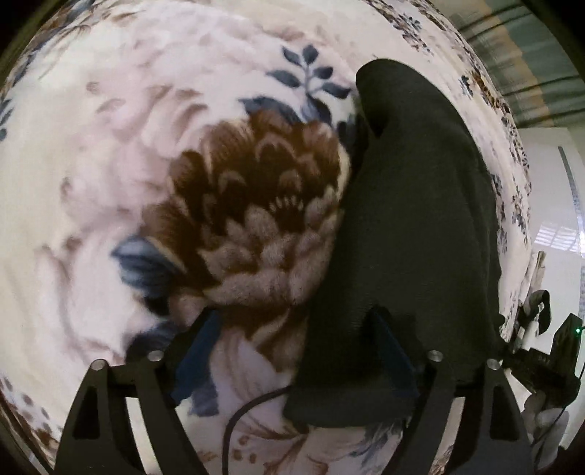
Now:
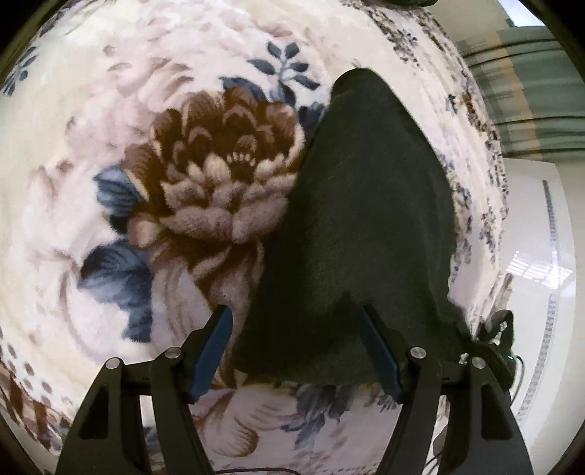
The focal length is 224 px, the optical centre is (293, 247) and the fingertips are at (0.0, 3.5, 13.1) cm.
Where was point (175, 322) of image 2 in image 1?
[242, 389]
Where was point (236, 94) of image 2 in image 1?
[263, 119]
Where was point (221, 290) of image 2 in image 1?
[284, 351]
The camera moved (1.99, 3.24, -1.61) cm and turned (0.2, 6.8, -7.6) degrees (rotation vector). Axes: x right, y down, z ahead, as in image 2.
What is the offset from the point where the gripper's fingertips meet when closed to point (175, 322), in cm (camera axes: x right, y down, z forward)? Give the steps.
In image 1: (242, 389)
Lens distortion: too large to triangulate
Depth by eye ≈ 11.8 cm
Right of the camera ≈ -7.2 cm
Down from the camera ≈ 4.5 cm
From the fingertips = (right, down, depth) - fingertips = (-7.2, 4.5, 11.8) - (0.0, 3.5, 13.1) = (-7.2, 1.0, -1.3) cm
Is that point where the fingertips would close? no
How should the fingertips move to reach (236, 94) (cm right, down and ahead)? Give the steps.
In image 1: (263, 119)
Lens distortion: too large to triangulate
Depth by eye ≈ 12.9 cm
Right of the camera ≈ -4.1 cm
Down from the camera ≈ -11.0 cm
From the fingertips = (right, down, depth) - fingertips = (-4.1, -11.0, 12.9) - (0.0, 3.5, 13.1) = (-4.1, -14.5, -0.2) cm
Is that point where the fingertips would close? no
